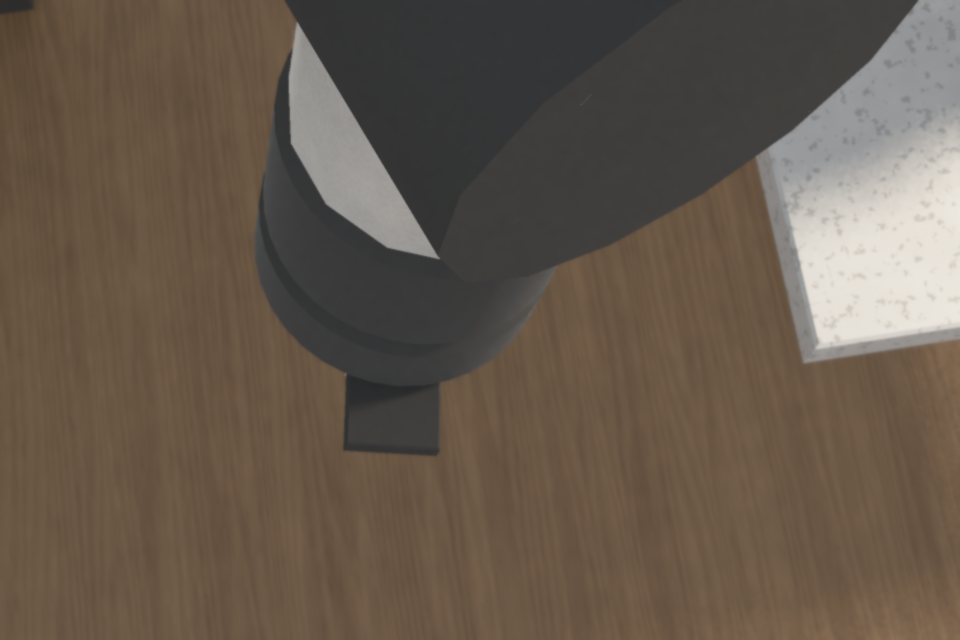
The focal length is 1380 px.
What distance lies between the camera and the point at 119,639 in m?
1.422

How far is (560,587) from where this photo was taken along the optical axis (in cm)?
143.1

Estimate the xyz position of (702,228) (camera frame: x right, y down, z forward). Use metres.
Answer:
(0.248, -0.102, 1.540)

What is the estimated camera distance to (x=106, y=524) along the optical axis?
4.777 ft

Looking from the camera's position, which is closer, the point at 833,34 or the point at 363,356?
the point at 833,34

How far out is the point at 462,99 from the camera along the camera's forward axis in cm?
17.5

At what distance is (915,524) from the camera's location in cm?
144.4

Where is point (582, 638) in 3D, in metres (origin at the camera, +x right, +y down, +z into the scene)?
(0.105, 0.327, 1.416)

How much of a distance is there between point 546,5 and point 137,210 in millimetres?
1446

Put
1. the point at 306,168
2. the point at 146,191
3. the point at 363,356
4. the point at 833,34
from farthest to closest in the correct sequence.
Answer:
the point at 146,191, the point at 363,356, the point at 306,168, the point at 833,34

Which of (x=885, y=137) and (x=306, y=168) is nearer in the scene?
(x=306, y=168)

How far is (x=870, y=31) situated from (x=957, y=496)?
1.338 m

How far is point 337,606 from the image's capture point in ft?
4.687

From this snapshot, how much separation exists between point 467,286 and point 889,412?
1.290 meters

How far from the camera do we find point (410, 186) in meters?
0.194

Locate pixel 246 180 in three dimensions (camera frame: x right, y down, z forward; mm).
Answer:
(-265, -158, 1564)

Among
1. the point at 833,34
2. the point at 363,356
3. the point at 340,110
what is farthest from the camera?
the point at 363,356

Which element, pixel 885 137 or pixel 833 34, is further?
pixel 885 137

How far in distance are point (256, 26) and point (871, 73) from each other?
1058mm

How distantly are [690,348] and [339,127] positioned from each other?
4.229ft

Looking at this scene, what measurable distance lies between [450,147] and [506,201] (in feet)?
0.051

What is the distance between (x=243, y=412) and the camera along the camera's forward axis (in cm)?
148.8

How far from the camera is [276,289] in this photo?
1.019 ft
